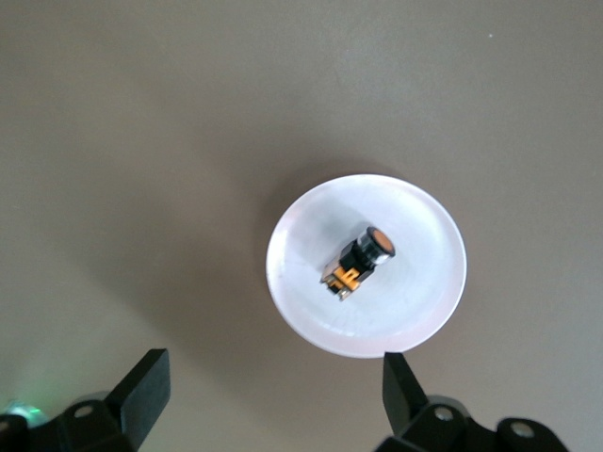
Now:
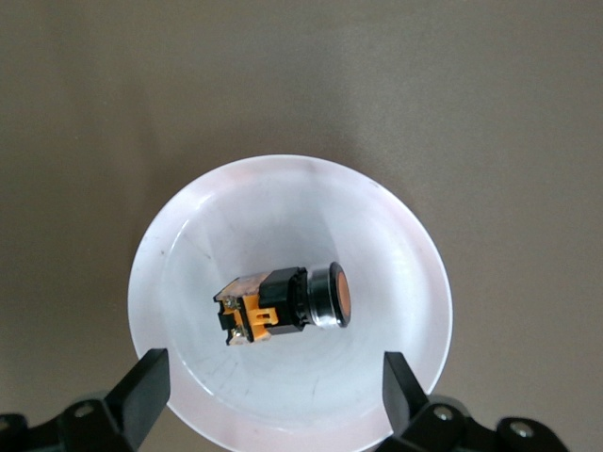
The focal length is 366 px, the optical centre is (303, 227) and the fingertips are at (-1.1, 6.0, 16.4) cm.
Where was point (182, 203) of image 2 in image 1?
[275, 246]
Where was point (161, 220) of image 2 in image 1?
[270, 261]
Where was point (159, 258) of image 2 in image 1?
[280, 280]
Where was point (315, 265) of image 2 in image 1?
[360, 234]
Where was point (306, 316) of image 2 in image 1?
[371, 262]
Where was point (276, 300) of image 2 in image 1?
[351, 263]
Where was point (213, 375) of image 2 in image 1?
[347, 324]
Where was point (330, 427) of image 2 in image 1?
[426, 317]
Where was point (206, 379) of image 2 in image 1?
[345, 328]
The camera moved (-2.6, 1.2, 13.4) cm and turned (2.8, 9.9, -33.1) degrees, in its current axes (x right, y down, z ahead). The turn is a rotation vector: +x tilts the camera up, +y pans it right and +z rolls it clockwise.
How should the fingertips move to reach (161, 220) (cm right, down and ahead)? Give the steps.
Match in image 1: (270, 261)
Lens distortion: small
Corrected for the turn = (270, 261) rotated by (-2.8, -9.9, 33.1) degrees = (189, 237)
Shift in x = 189 - 161 = 28 px
Pixels from centre = 189 - 303 = -114 px
Depth = (focal length × move right - pixels from centre × move ahead) / shift = (366 × (-2.6) - (-114) × 13.4) / 28 = (-951.6 - (-1527.6)) / 28 = 576 / 28 = 20.6 cm
Right of the camera = (x - centre x) × depth / focal length = (161 - 303) × 20.6 / 366 = -8.0 cm
Down from the camera = (y - centre y) × depth / focal length = (220 - 227) × 20.6 / 366 = -0.4 cm
Offset = (right, down, depth) - fingertips = (-8.0, -0.4, 20.6) - (-1.1, 6.0, 16.4) = (-6.9, -6.4, 4.2) cm
Between the fingers? no
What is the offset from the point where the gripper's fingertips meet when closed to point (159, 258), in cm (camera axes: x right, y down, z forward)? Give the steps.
Match in image 1: (280, 280)
Lens distortion: small
Corrected for the turn = (280, 280) rotated by (-2.8, -9.9, 33.1) degrees = (187, 259)
Shift in x = 187 - 159 = 28 px
Pixels from centre = 187 - 303 = -116 px
Depth = (focal length × move right - pixels from centre × move ahead) / shift = (366 × (-2.6) - (-116) × 13.4) / 28 = (-951.6 - (-1554.4)) / 28 = 602.8 / 28 = 21.5 cm
Right of the camera = (x - centre x) × depth / focal length = (159 - 303) × 21.5 / 366 = -8.5 cm
Down from the camera = (y - centre y) × depth / focal length = (258 - 227) × 21.5 / 366 = 1.8 cm
Offset = (right, down, depth) - fingertips = (-8.5, 1.8, 21.5) - (-1.1, 6.0, 16.4) = (-7.4, -4.2, 5.1) cm
Between the fingers? no
